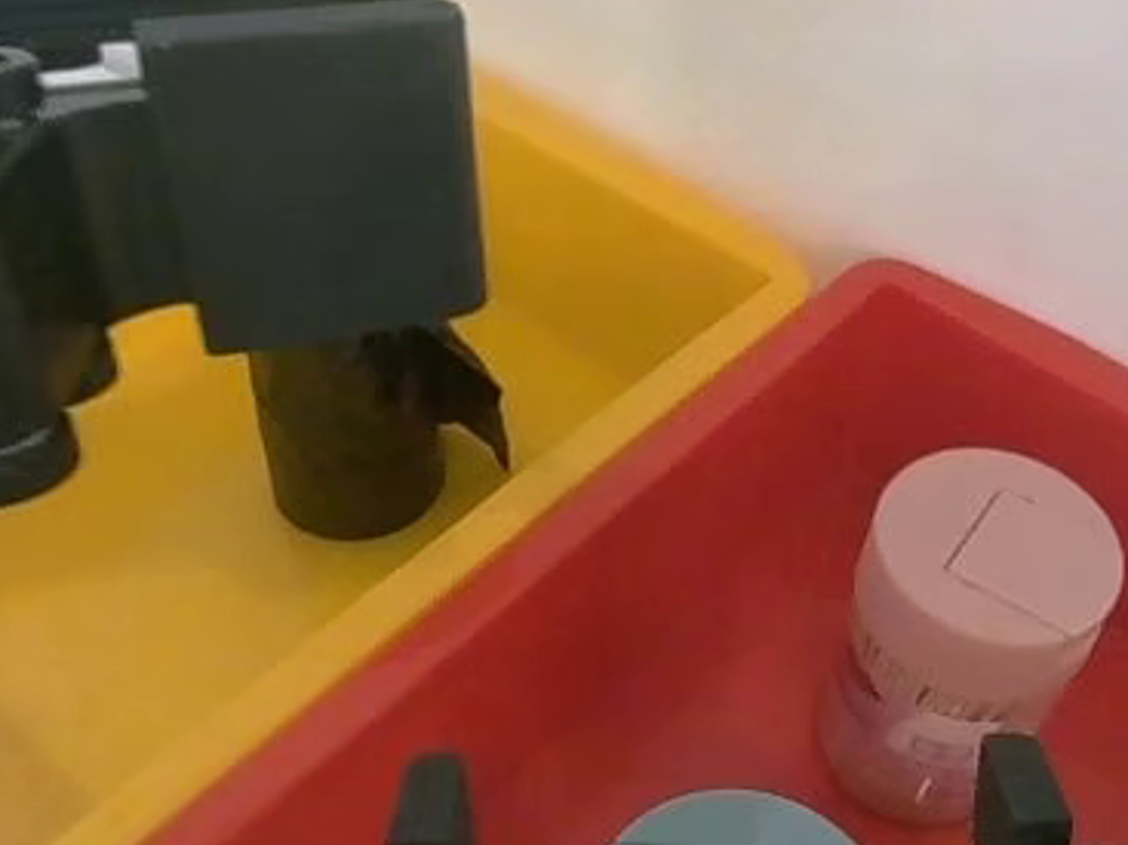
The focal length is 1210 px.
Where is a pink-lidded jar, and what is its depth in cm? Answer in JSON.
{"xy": [978, 597], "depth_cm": 22.8}
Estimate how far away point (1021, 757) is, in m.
0.166
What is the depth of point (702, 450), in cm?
26.9
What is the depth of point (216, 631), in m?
0.305
